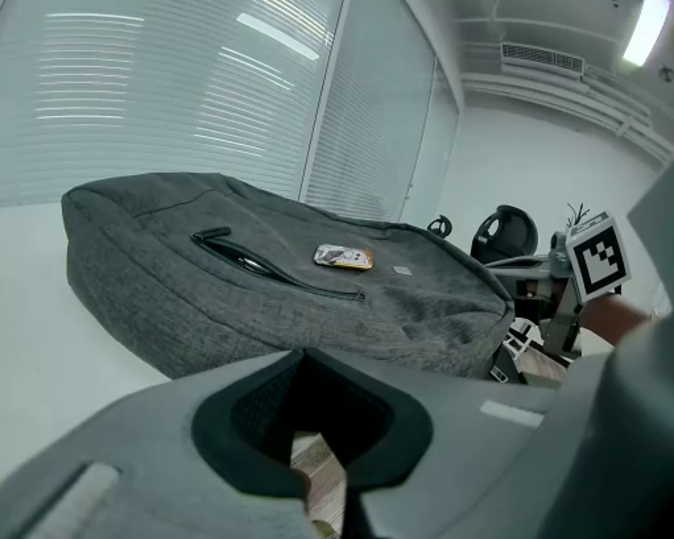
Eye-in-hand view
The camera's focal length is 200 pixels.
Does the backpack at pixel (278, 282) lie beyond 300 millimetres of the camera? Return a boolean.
false
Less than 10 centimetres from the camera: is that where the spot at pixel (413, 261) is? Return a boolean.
false
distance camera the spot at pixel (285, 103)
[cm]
54.4 centimetres
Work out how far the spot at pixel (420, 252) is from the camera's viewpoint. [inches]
11.8 inches
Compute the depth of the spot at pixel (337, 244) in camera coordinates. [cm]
28.4 centimetres
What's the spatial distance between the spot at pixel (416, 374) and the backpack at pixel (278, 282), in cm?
12.7 centimetres
